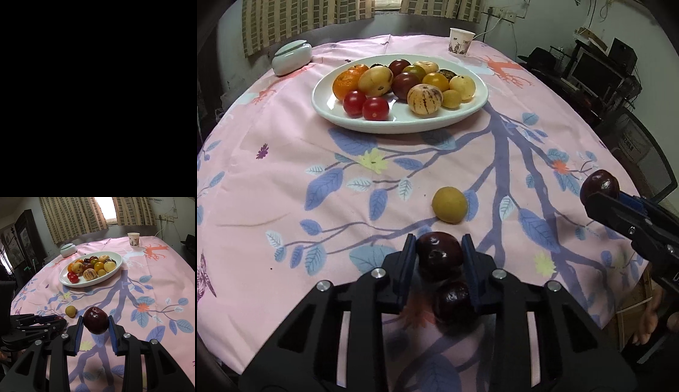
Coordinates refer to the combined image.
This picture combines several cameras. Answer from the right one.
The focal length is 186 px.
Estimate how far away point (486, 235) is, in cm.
14.3
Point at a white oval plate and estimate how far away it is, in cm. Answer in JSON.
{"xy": [468, 111], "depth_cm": 18.3}
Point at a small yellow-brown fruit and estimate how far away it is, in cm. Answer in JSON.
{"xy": [449, 204], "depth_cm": 13.1}
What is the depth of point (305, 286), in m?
0.096
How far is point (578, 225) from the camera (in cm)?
15.7
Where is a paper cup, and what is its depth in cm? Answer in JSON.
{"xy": [460, 40], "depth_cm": 38.0}
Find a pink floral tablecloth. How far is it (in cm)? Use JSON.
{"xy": [287, 187], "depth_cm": 13.7}
